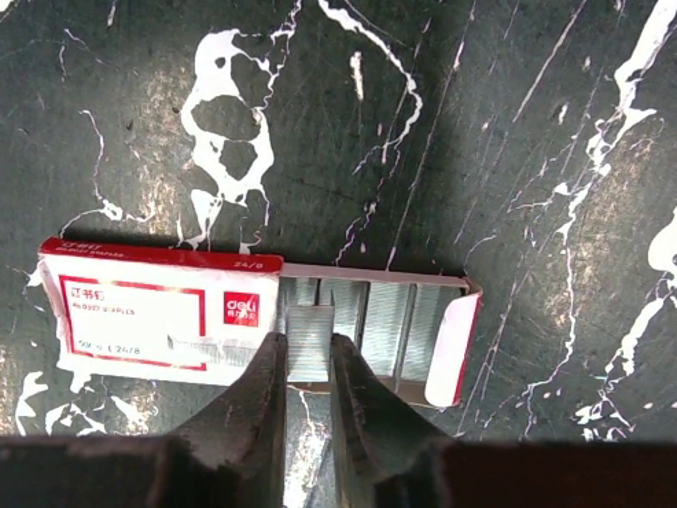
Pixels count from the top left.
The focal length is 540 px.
What is the distance between the camera and the spot at pixel (576, 330), in m?
Close to 0.160 m.
Which one is closer up, the spot at pixel (367, 133) or the spot at pixel (529, 386)?
Closer: the spot at pixel (367, 133)
Estimate the distance between the camera and the spot at pixel (169, 507). (in m)
Around 0.038 m.
